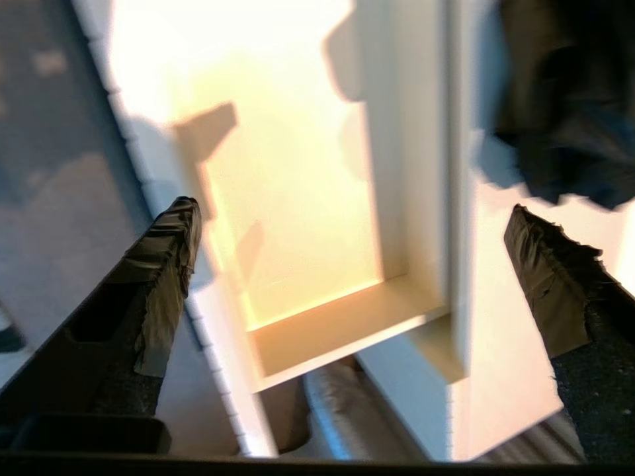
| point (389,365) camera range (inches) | 16.2 |
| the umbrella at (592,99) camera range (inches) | 6.8 |
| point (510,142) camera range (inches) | 8.7 |
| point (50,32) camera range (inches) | 19.4 |
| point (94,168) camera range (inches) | 22.4 |
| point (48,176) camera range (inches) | 21.6 |
